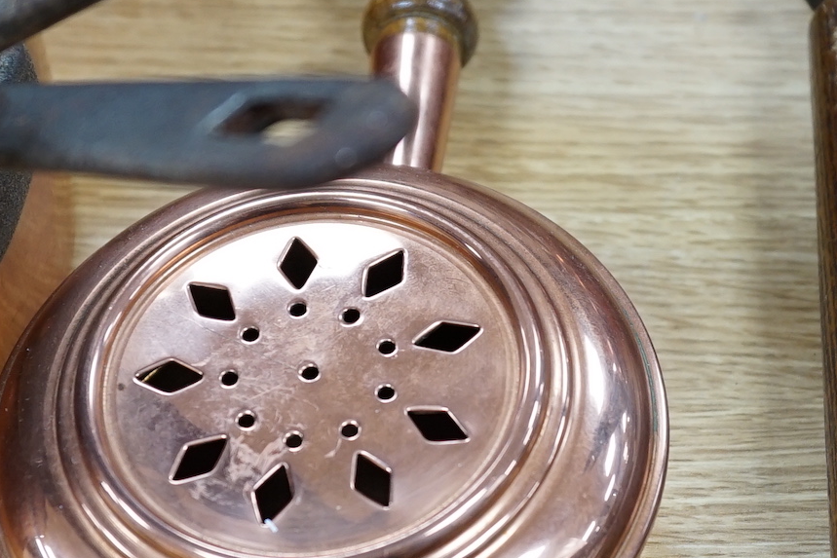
1. How wide is the copper handle ferrule, for grasping purposes?
A. 12mm B. 24mm
B
2. between the pierced copper lid seen at <327, 465> and the copper handle ferrule which is further from camera
A. the copper handle ferrule B. the pierced copper lid
A
3. What's the 3D distance the copper handle ferrule seen at <424, 89> to the pierced copper lid seen at <327, 465>?
A. 158mm B. 324mm
A
